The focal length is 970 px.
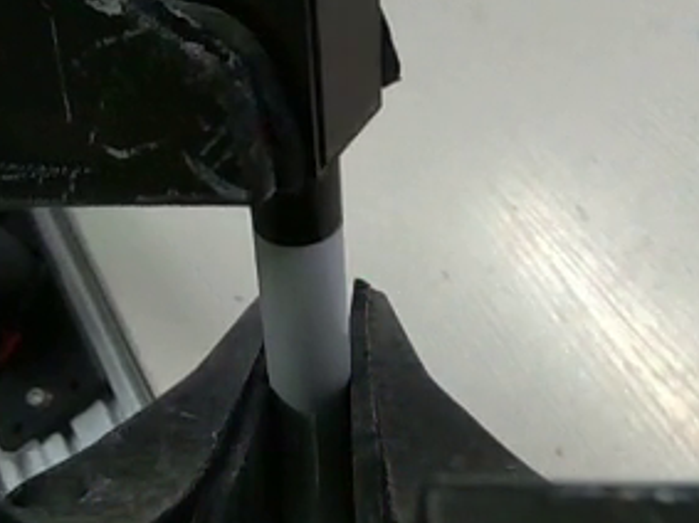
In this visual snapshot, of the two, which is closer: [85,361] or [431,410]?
[431,410]

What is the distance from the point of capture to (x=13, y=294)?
0.559m

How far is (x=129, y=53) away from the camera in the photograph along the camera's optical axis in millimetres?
75

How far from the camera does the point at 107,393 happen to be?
54.7 cm

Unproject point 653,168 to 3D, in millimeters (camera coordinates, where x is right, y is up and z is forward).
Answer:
(155, 48, 493)

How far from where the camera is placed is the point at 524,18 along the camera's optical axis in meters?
0.555

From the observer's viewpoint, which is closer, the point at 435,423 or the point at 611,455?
the point at 435,423

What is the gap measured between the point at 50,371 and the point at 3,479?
63 millimetres

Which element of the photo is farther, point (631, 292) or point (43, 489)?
point (631, 292)

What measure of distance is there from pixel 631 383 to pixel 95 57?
414mm

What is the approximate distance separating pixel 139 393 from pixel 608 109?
0.978 ft

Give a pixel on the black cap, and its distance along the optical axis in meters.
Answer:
(334, 23), 0.080 meters

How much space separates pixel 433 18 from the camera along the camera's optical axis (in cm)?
57.9

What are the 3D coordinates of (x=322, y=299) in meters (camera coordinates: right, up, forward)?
(-0.003, -0.004, 0.105)

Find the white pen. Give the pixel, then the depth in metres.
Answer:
(297,270), 0.102 metres

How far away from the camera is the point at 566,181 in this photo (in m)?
0.506

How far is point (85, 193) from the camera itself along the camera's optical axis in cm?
8.6

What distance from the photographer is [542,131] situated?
1.714 ft

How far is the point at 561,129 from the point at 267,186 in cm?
45.9
